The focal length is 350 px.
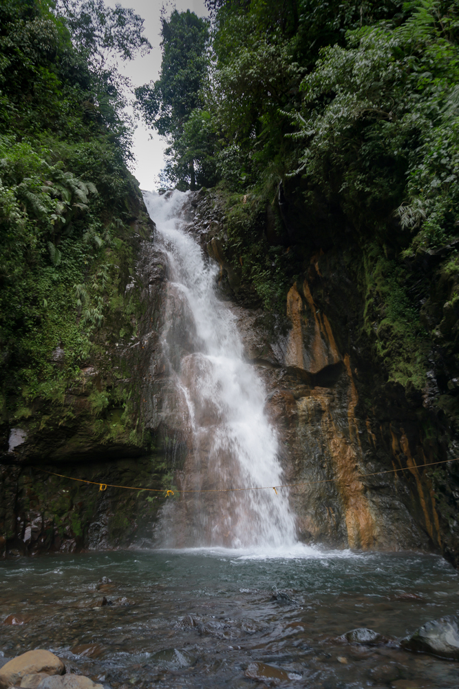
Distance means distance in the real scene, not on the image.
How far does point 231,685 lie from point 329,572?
13.1ft

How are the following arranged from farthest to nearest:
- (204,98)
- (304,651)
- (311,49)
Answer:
(204,98), (311,49), (304,651)

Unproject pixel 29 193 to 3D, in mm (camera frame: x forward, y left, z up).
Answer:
(8828, 5030, 3776)

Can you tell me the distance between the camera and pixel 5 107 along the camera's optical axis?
1134cm

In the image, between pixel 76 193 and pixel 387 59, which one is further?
pixel 76 193

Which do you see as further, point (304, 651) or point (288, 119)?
point (288, 119)

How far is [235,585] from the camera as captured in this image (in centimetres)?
533

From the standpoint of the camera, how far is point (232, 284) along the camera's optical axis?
13797 mm

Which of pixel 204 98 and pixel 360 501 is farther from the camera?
pixel 204 98

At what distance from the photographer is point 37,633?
3572 mm

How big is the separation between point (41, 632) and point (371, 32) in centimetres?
1103

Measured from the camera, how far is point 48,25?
13094mm

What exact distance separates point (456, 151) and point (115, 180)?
439 inches

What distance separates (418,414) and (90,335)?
819cm

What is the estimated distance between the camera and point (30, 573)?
6.06 meters

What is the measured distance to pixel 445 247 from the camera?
6.12 m

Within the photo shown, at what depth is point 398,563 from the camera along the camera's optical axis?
669cm

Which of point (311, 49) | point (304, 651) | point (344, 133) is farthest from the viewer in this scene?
point (311, 49)

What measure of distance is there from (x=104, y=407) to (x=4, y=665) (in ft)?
21.6

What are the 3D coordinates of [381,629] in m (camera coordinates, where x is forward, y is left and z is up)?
(3.60, -1.56, -2.91)

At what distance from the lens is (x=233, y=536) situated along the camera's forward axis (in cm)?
878

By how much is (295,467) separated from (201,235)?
10649mm

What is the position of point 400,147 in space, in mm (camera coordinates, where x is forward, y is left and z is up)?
(6934, -3366, 3876)
